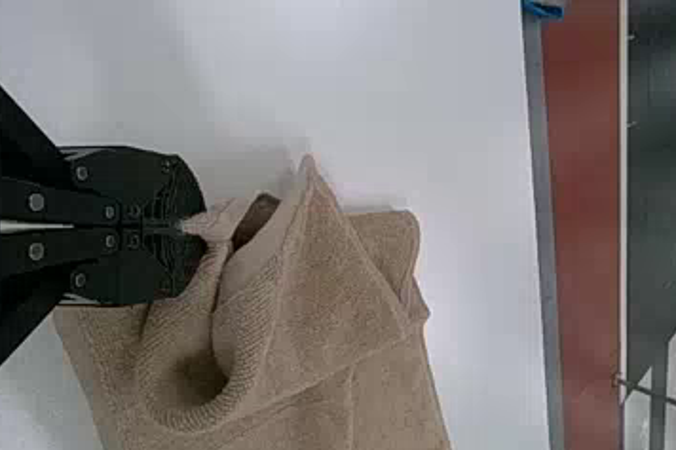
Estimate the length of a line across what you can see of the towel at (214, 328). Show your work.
True size ≈ 27.2 cm
Edge pixels: (66, 349), (420, 299)
Size in the image = √((420 − 66)² + (349 − 299)²) = 358 px
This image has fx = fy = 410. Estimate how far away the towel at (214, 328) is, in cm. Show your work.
Depth = focal length × true size ÷ size in the image = 410 × 27.2 ÷ 358 = 31.2 cm
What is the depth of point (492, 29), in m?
0.405
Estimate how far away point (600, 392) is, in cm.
284.2
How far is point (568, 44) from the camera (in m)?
2.012
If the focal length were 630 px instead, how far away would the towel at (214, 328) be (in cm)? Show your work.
Depth = focal length × true size ÷ size in the image = 630 × 27.2 ÷ 358 = 47.9 cm
